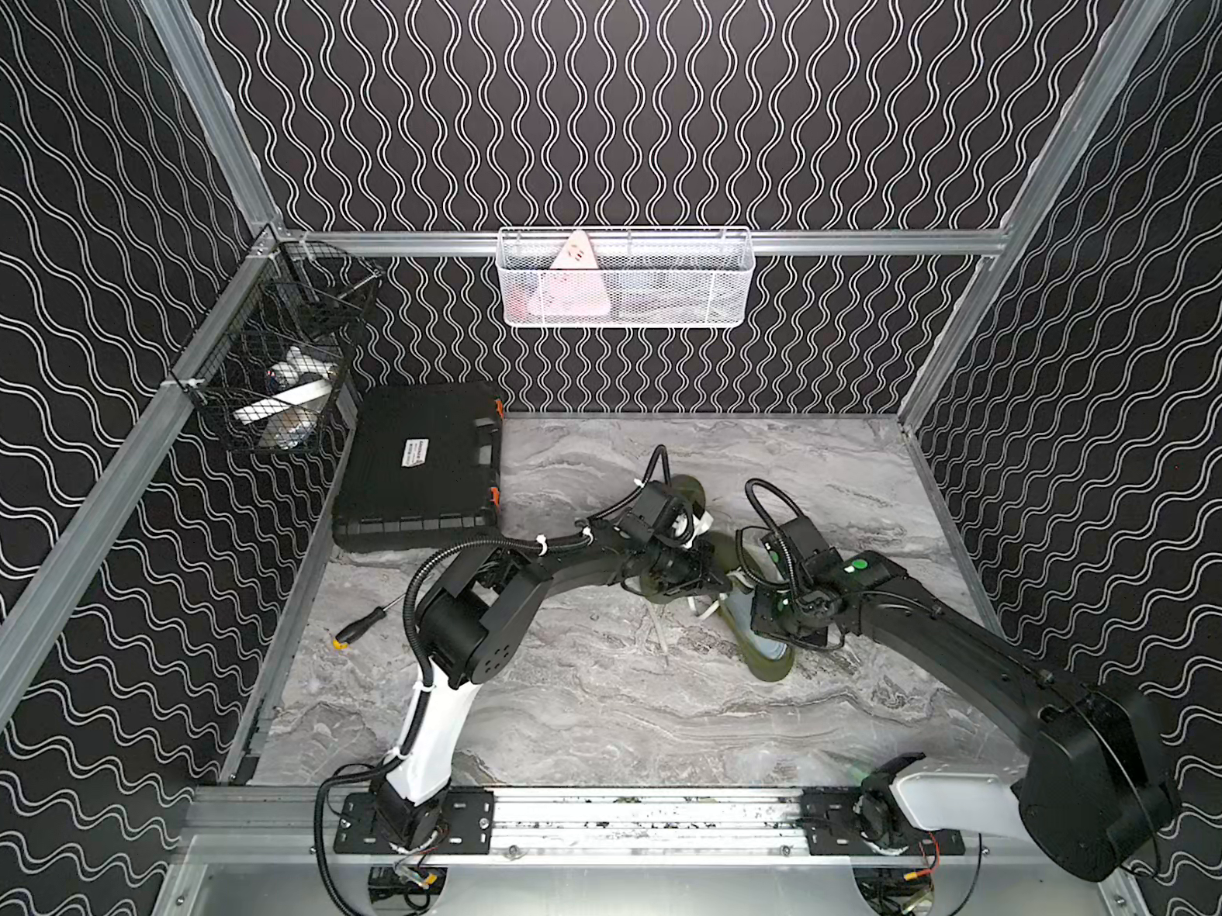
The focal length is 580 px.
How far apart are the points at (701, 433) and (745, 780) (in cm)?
65.4
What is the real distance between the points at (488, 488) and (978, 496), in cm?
87.9
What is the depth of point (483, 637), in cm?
54.1
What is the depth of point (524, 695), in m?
0.876
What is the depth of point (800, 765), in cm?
81.0
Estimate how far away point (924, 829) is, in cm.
62.5
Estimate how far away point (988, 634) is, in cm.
51.3
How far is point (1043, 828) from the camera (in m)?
0.452
